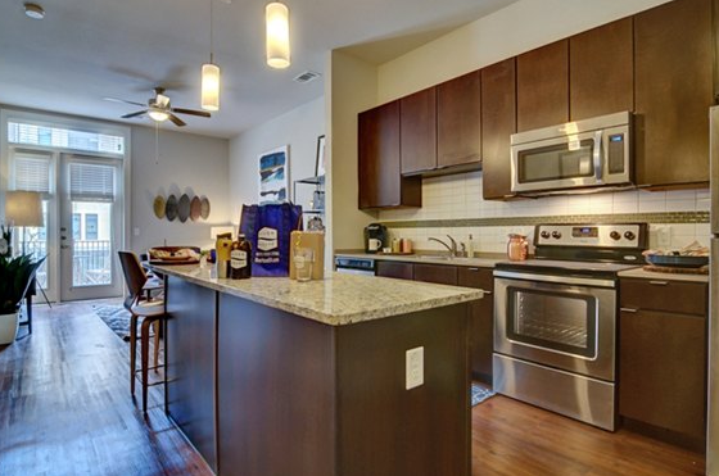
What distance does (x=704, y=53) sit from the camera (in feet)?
6.96

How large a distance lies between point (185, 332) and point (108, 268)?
5.73 meters

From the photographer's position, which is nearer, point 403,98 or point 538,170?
point 538,170

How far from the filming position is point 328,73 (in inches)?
165

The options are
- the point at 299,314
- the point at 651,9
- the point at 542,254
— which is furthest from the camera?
the point at 542,254

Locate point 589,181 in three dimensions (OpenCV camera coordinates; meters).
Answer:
(1.49, -0.37, 2.55)

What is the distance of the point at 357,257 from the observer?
388 cm

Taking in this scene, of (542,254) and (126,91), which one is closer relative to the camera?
(542,254)

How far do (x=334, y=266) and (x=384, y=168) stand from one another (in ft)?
3.69

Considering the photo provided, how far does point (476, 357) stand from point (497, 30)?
2723 mm

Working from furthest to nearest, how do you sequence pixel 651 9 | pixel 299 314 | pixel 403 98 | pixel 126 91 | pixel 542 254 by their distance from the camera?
pixel 126 91, pixel 403 98, pixel 542 254, pixel 651 9, pixel 299 314

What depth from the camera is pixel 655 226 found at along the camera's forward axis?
2.54 meters

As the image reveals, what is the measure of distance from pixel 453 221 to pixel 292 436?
2.85 m

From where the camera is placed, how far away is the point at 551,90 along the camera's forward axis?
277 centimetres

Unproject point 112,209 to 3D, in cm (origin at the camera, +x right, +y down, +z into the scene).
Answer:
(-416, -48, 688)

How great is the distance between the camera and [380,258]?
11.9 feet

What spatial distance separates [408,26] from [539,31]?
3.75 feet

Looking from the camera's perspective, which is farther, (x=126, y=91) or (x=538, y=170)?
(x=126, y=91)

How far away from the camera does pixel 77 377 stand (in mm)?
3174

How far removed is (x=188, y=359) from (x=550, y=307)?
2.16 meters

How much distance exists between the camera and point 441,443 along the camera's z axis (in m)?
1.39

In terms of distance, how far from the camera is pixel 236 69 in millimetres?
4605

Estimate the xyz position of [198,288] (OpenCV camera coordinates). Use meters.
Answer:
(-0.80, 0.25, 2.01)
